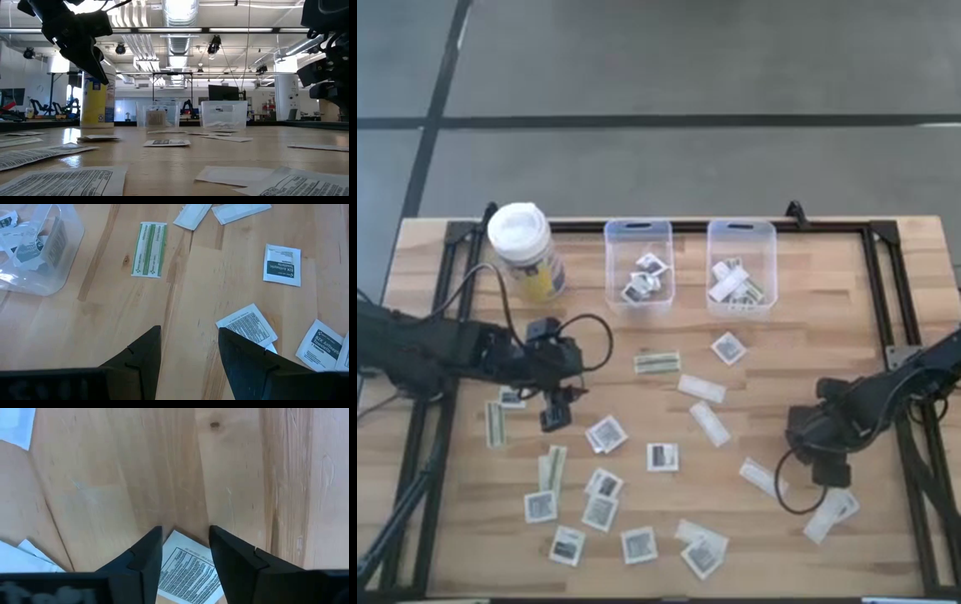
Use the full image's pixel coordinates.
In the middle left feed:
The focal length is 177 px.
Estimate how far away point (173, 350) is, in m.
0.207
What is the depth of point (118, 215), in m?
0.266
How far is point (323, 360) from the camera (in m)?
0.202
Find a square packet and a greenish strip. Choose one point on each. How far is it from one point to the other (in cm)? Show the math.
Square packet: at (248, 323), depth ≈ 21.3 cm
Greenish strip: at (149, 241), depth ≈ 25.2 cm
Gap across the image ≈ 16.9 cm
Depth gap = 25.2 - 21.3 = 3.9 cm
Total distance = sqrt(gap across the image^2 + depth gap^2) = sqrt(16.9^2 + 3.9^2) = 17.3 cm
